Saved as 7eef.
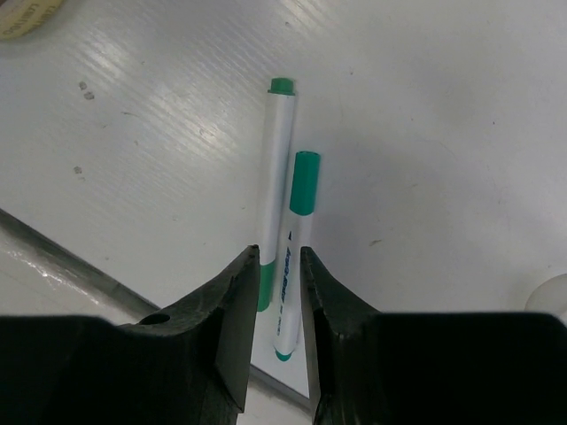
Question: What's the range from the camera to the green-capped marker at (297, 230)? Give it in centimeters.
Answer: 18.3 cm

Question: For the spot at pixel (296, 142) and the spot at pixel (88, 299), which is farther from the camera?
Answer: the spot at pixel (88, 299)

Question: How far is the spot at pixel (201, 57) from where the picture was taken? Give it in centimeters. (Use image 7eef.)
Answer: 16.1 cm

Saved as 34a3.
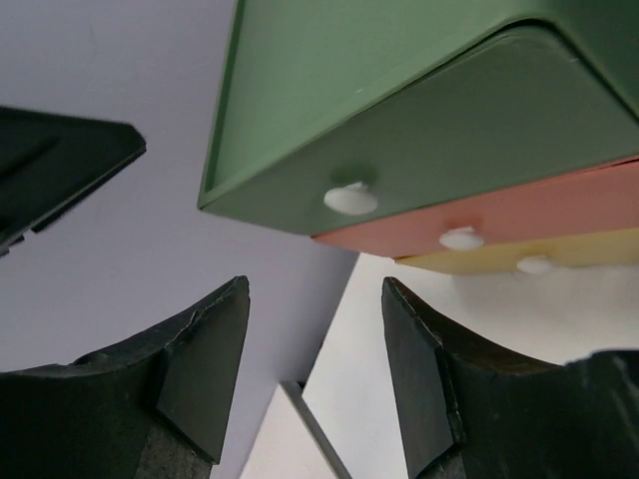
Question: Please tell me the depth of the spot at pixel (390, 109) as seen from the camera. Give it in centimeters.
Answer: 10.1 cm

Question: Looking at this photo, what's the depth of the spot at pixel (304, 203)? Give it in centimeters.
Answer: 17.9 cm

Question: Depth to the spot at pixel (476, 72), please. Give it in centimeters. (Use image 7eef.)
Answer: 16.1 cm

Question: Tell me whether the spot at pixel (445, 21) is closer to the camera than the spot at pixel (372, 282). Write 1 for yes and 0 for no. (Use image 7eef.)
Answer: 1

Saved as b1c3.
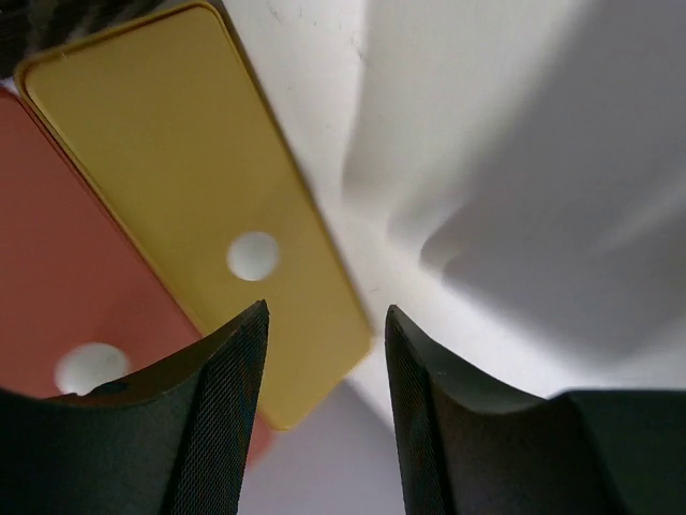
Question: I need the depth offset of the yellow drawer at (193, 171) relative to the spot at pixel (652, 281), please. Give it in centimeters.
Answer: 7.1 cm

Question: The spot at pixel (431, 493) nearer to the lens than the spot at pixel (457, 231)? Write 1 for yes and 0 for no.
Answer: 1

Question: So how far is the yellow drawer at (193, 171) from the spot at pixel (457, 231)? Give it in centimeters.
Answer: 10.2 cm

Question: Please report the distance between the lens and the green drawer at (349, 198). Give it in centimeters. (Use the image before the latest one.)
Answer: 15.1 cm

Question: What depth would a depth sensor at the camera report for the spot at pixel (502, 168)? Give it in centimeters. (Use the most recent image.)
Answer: 10.5 cm

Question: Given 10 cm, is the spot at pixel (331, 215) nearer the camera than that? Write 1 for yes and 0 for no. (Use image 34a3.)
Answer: 0

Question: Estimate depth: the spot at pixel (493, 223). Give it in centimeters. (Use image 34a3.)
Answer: 17.8 cm

